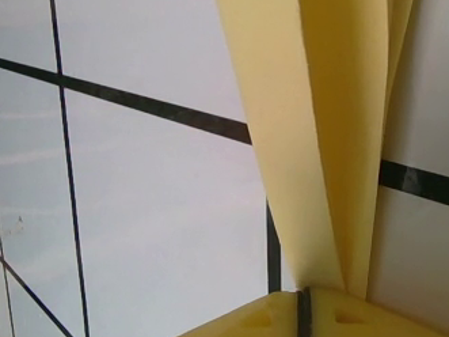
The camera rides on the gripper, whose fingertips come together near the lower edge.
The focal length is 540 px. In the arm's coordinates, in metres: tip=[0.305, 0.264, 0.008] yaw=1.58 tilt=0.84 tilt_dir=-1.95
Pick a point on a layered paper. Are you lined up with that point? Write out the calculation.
Layered paper: at (330, 64)
Going straight down, the gripper lands at: (321, 314)
Gap right in the picture ≈ 0.010 m
Gap up in the picture ≈ 0.046 m
Picture right, in the arm's axes = (cos(yaw), sin(yaw)) = (cos(1.58), sin(1.58)) = (-0.009, 1.000)
Picture up, in the arm's axes = (-sin(yaw), cos(yaw)) = (-1.000, -0.009)
Move = gap right × picture right + gap up × picture up = 0.010 × (-0.009, 1.000) + 0.046 × (-1.000, -0.009) = (-0.046, 0.010) m
Goal = tip + move = (0.305, 0.264) + (-0.046, 0.010) = (0.259, 0.274) m
Length of the move = √((-0.046)² + 0.010²) = 0.047 m
Lined up (within 0.02 m)? 0.047 ≥ 0.02, so no
